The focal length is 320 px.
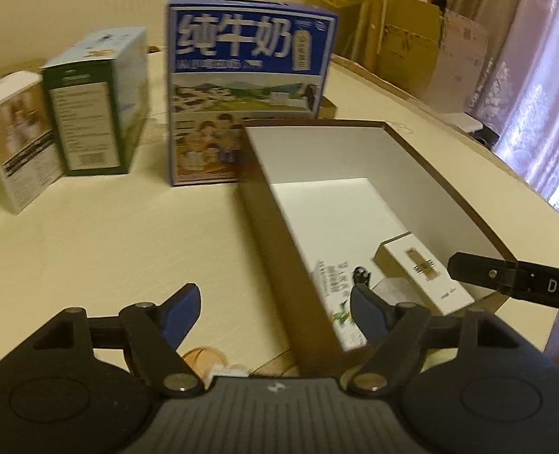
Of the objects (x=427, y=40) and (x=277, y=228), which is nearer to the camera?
(x=277, y=228)

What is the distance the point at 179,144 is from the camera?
0.442 metres

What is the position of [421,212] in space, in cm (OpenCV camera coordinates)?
(21.2, -1.9, 45.2)

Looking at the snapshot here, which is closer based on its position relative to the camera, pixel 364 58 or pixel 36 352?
pixel 36 352

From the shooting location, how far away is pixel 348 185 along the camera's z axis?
0.555m

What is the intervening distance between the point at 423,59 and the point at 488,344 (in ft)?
3.722

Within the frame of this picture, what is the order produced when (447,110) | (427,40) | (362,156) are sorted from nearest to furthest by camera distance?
(362,156)
(427,40)
(447,110)

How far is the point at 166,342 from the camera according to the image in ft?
0.251

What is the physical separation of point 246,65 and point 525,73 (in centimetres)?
156.8

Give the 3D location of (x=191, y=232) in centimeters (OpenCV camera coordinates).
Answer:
(-11.9, 0.8, 43.0)

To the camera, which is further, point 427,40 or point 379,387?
point 427,40

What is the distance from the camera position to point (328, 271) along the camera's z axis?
37.5 centimetres

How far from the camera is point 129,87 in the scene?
1.540 ft

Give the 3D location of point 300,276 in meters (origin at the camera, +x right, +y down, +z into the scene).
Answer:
(0.018, 0.042, 0.271)

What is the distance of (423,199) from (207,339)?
0.349 meters

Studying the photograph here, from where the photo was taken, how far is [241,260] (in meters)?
0.408

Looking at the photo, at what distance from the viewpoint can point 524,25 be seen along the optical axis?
3.275 ft

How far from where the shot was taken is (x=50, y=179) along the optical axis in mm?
451

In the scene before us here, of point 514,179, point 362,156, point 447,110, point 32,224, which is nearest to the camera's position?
point 32,224

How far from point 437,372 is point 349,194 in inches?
19.32

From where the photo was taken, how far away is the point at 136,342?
0.248 feet

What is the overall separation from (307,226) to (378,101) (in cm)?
63.4

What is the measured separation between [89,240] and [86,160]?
0.523 ft
